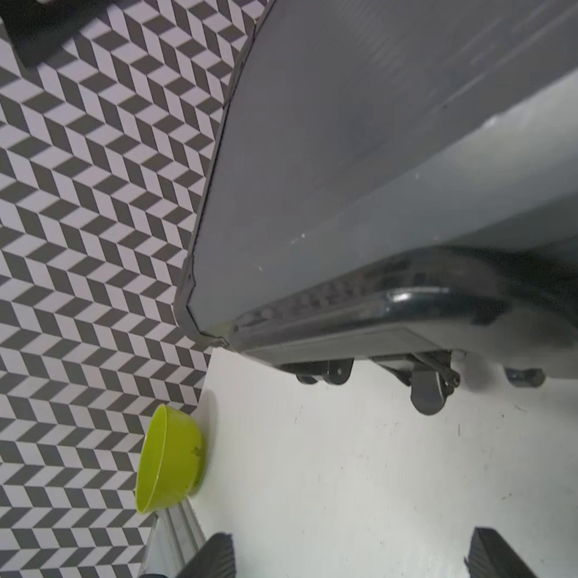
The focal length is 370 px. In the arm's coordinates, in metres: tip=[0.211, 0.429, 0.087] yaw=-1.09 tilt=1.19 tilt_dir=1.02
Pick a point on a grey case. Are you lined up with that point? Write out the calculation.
Grey case: at (403, 141)
Where the gripper would land if lowered vertically: (500, 542)
Gap right in the image ~ 0.050 m (measured in the arm's xy plane; from this camera angle, the point appears left of the landing spot)
Gap up in the image ~ 0.077 m
Image right, in the arm's axes = (cos(yaw), sin(yaw)) = (cos(-1.09), sin(-1.09)) = (0.462, -0.887)
Image up, in the arm's axes = (-sin(yaw), cos(yaw)) = (0.887, 0.462)
Move = gap right * image right + gap up * image up = 0.050 * (0.462, -0.887) + 0.077 * (0.887, 0.462) = (0.091, -0.009) m
Goal = tip + move = (0.211, 0.429) + (0.091, -0.009) = (0.302, 0.420) m
Distance to move = sqrt(0.091**2 + (-0.009)**2) = 0.091 m
Lined up (within 0.02 m)? 0.091 >= 0.02, so no
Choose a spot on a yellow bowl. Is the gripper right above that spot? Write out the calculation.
Yellow bowl: at (171, 458)
Where the gripper would land if lowered vertically: (500, 542)
Gap right in the image ~ -0.325 m
Gap up in the image ~ 0.062 m
Image right, in the arm's axes = (cos(yaw), sin(yaw)) = (cos(-1.09), sin(-1.09)) = (0.462, -0.887)
Image up, in the arm's axes = (-sin(yaw), cos(yaw)) = (0.887, 0.462)
Move = gap right * image right + gap up * image up = -0.325 * (0.462, -0.887) + 0.062 * (0.887, 0.462) = (-0.095, 0.317) m
Goal = tip + move = (0.211, 0.429) + (-0.095, 0.317) = (0.116, 0.746) m
Distance to move = sqrt((-0.095)**2 + 0.317**2) = 0.331 m
Lined up (within 0.02 m)? 0.331 >= 0.02, so no
